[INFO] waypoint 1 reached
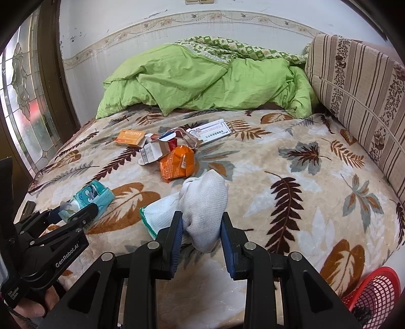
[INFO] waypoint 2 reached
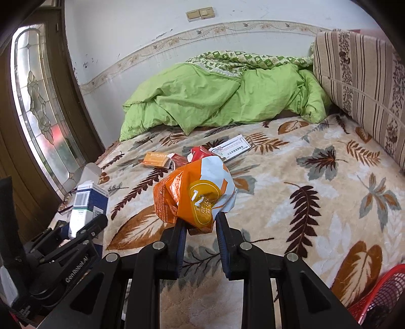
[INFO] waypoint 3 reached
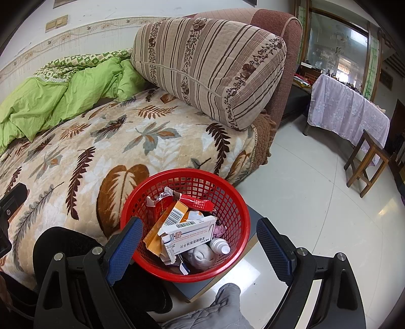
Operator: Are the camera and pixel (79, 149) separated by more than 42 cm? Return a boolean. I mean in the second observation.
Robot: True
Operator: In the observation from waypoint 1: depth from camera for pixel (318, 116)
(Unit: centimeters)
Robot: 51.9 cm
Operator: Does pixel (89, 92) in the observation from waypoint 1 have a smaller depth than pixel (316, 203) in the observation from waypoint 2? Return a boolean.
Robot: False
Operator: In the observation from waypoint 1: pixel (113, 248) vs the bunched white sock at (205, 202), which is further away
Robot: Pixel (113, 248)
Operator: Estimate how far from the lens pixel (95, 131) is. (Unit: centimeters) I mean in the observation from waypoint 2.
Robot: 101.5 cm
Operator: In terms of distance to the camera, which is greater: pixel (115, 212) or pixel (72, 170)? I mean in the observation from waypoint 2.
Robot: Pixel (72, 170)
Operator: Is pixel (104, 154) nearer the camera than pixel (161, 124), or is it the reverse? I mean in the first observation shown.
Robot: Pixel (104, 154)
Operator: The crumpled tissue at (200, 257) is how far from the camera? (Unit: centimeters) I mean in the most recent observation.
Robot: 24.6 cm
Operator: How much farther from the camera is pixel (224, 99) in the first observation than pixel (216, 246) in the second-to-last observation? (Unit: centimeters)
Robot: 36.3 cm
